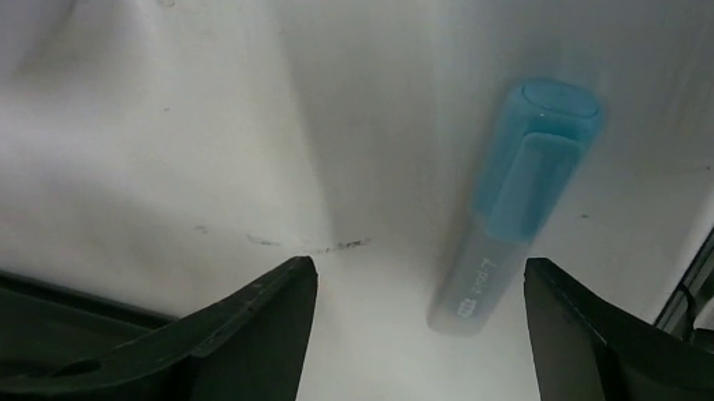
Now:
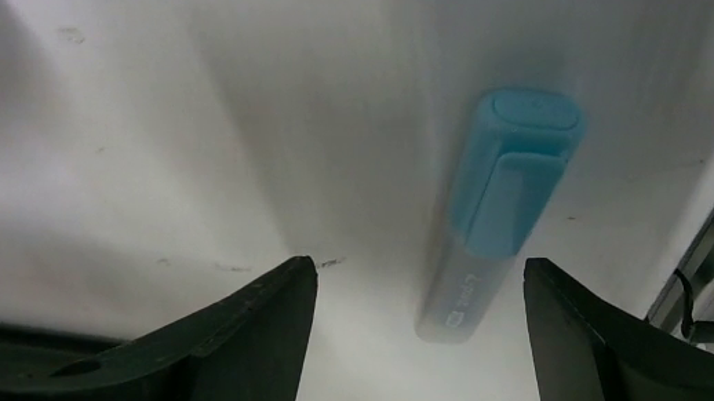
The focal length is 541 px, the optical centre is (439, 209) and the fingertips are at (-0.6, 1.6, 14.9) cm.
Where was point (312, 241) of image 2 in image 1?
[342, 218]
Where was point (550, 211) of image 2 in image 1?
[565, 204]
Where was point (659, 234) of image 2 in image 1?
[666, 243]
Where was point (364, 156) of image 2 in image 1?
[401, 134]
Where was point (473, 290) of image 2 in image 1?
[487, 276]
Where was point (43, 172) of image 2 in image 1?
[111, 130]
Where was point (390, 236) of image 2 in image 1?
[414, 218]
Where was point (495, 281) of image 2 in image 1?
[509, 270]
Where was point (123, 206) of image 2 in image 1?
[175, 168]
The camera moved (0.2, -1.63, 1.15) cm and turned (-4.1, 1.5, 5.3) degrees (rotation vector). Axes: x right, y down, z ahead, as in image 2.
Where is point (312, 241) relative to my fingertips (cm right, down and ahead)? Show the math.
In image 1: (342, 218)
Lens distortion: small
Corrected for the turn = (342, 218) rotated by (4.1, -1.5, -5.3) degrees = (327, 189)
Shift in y = 189 - 241 = -52 px
Pixels from centre = 189 - 209 = -20 px
Depth = (focal length * move down - pixels from centre * move ahead) / shift = (541 * (-1.63) - (-20) * 1.15) / (-52) = (-881.83 - (-23)) / (-52) = -858.83 / (-52) = 16.5 cm
Right of the camera = (x - centre x) * depth / focal length = (312 - 439) * 16.5 / 541 = -3.9 cm
Down from the camera = (y - centre y) * depth / focal length = (241 - 209) * 16.5 / 541 = 1.0 cm
From the fingertips = (right, down, depth) - fingertips = (-3.9, 1.0, 16.5) - (-0.6, 1.6, 14.9) = (-3.3, -0.6, 1.6) cm
Between the fingers? maybe
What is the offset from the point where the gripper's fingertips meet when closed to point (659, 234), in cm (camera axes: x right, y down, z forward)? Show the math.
In image 1: (666, 243)
Lens distortion: small
Corrected for the turn = (666, 243) rotated by (4.1, -1.5, -5.3) degrees = (650, 184)
Shift in y = 184 - 234 = -50 px
Pixels from centre = 184 - 209 = -25 px
Depth = (focal length * move down - pixels from centre * move ahead) / shift = (541 * (-1.63) - (-25) * 1.15) / (-50) = (-881.83 - (-28.75)) / (-50) = -853.08 / (-50) = 17.1 cm
Right of the camera = (x - centre x) * depth / focal length = (659 - 439) * 17.1 / 541 = 7.0 cm
Down from the camera = (y - centre y) * depth / focal length = (234 - 209) * 17.1 / 541 = 0.8 cm
From the fingertips = (right, down, depth) - fingertips = (7.0, 0.8, 17.1) - (-0.6, 1.6, 14.9) = (7.6, -0.8, 2.2) cm
Between the fingers? no
